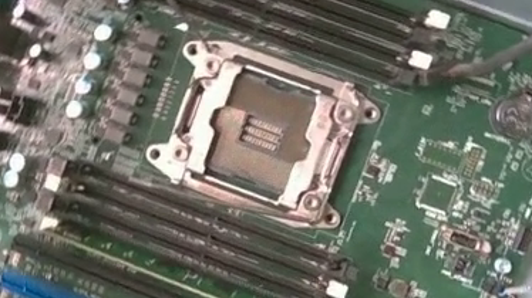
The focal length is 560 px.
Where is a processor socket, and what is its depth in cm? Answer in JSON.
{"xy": [263, 128], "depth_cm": 28.2}
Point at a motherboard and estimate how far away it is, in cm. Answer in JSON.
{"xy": [216, 142], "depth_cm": 28.2}
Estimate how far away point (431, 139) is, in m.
0.278
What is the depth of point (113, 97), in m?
0.288
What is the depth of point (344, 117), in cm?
27.6
